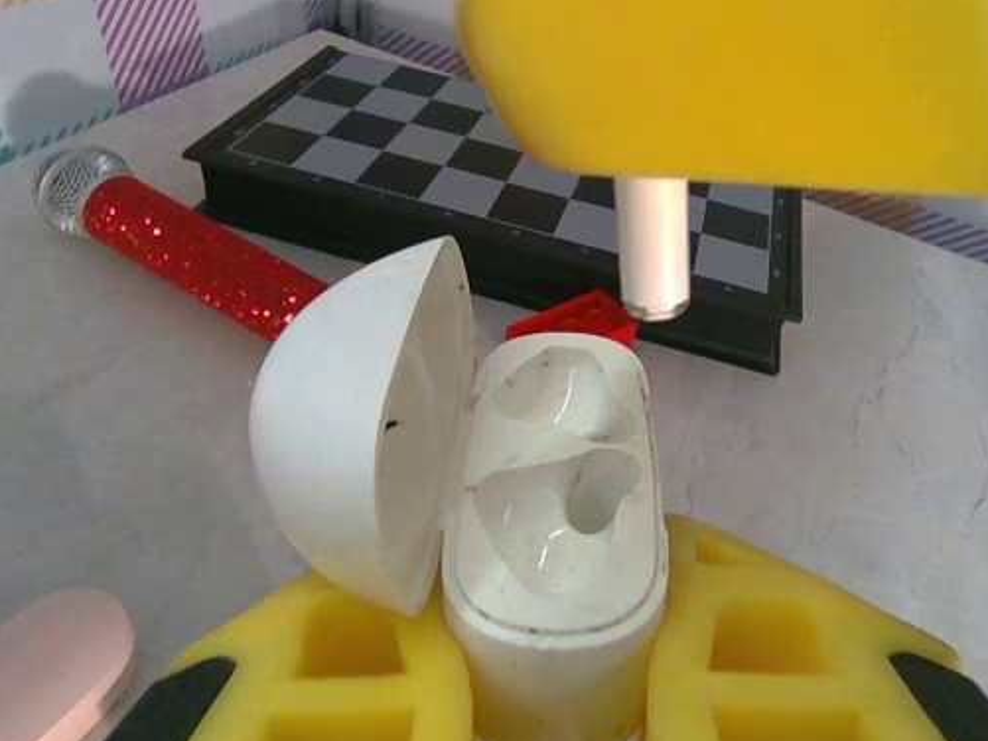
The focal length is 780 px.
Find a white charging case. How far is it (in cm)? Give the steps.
Pixel: (403, 460)
Edges: (318, 300), (650, 643)
Apparent size = √((650 − 318)² + (643 − 300)²) = 477 px
Real size ≈ 4.1 cm
Distance = focal length × real size / apparent size = 780 × 4.1 / 477 = 6.7 cm
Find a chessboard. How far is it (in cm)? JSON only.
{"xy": [363, 158], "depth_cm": 46.4}
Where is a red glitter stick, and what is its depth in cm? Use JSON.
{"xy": [87, 194], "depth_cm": 40.5}
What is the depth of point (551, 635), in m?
0.060
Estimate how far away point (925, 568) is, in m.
0.342
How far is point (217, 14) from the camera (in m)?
0.633
